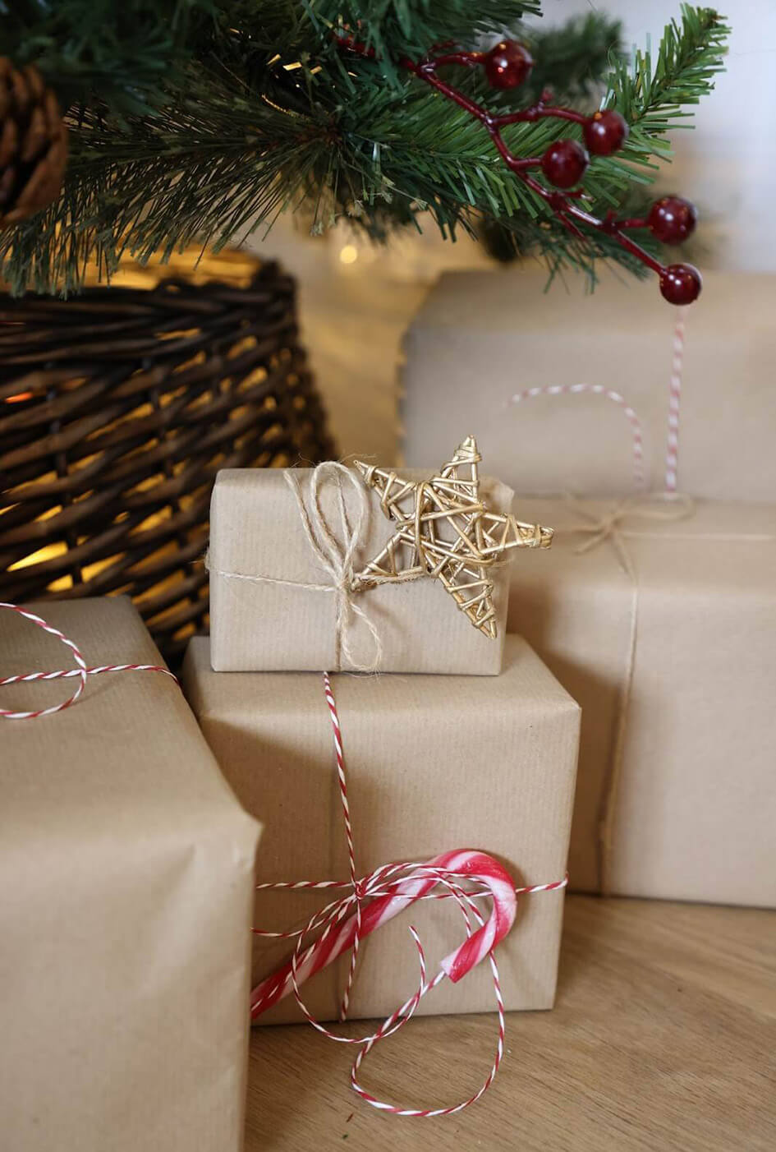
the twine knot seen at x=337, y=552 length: 92 millimeters
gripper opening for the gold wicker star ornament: 92 millimeters
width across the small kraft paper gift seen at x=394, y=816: 197 millimeters
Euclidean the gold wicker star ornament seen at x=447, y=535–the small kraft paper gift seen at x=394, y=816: 127 millimeters
